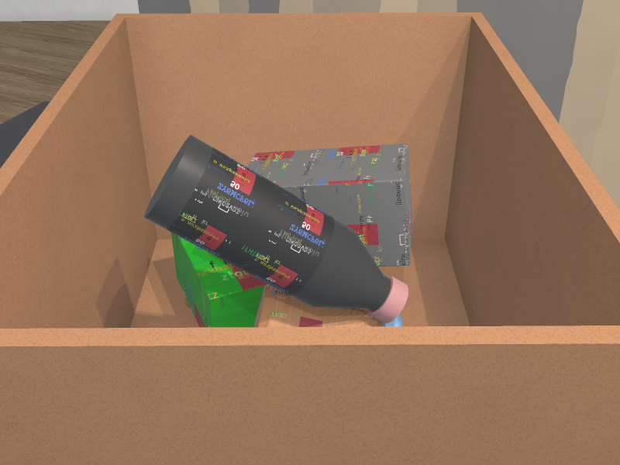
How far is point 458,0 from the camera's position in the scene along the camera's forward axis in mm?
936

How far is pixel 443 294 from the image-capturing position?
2.055ft

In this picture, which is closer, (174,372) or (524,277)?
(174,372)

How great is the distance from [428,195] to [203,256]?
23.1cm

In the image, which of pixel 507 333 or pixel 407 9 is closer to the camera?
pixel 507 333

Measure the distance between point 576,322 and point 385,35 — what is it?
318 millimetres

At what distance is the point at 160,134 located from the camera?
637mm

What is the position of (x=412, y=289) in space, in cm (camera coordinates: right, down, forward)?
(9.1, 5.0, 63.2)

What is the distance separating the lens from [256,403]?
27.0cm

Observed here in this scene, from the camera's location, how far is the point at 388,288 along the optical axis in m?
0.473

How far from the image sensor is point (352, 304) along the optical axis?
466mm

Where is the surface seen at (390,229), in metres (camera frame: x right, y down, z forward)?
(0.057, -0.002, 0.502)

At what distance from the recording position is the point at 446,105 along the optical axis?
623 millimetres

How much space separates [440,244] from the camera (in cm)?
69.1

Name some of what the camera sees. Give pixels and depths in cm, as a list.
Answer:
- bottle [270,233]: 43.0 cm

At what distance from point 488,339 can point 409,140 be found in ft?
1.326

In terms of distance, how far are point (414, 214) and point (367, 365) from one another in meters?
0.437

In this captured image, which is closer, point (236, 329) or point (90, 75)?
point (236, 329)
